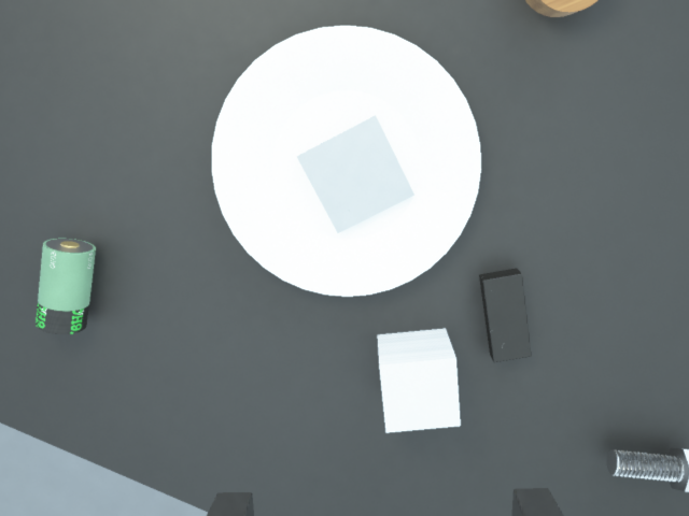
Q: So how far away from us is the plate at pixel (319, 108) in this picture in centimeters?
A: Approximately 39.9 centimetres
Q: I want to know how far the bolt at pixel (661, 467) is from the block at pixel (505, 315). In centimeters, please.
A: Approximately 17.7 centimetres
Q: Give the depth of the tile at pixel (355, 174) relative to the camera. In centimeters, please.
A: Approximately 40.5 centimetres
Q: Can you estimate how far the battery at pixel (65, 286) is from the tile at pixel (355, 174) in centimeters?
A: Approximately 21.3 centimetres
